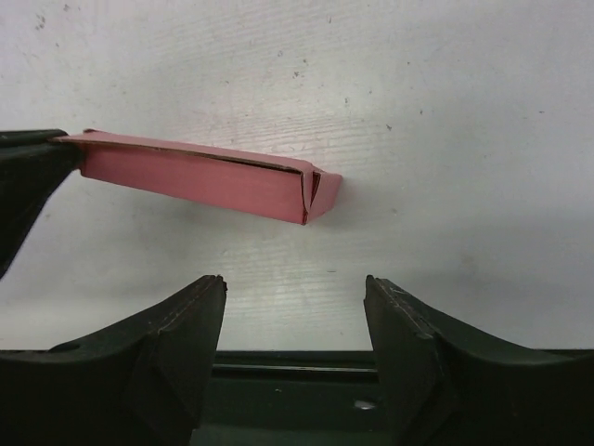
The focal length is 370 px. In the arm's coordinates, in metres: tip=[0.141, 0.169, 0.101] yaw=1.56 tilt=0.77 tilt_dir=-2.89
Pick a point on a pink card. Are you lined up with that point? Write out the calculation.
Pink card: pixel (279, 188)
Going straight down, the gripper lands at: (326, 231)
Error right in the picture ≈ -0.009 m
Error up in the picture ≈ 0.032 m
Picture right, in the arm's axes = (cos(yaw), sin(yaw)) = (cos(1.56), sin(1.56)) = (0.011, 1.000)
Picture up, in the arm's axes = (-sin(yaw), cos(yaw)) = (-1.000, 0.011)
Move = error right × picture right + error up × picture up = -0.009 × (0.011, 1.000) + 0.032 × (-1.000, 0.011) = (-0.032, -0.009) m
Target = tip + move = (0.141, 0.169) + (-0.032, -0.009) = (0.109, 0.160) m
Length of the move = √((-0.032)² + (-0.009)²) = 0.033 m
Lined up (within 0.02 m)? 0.033 ≥ 0.02, so no
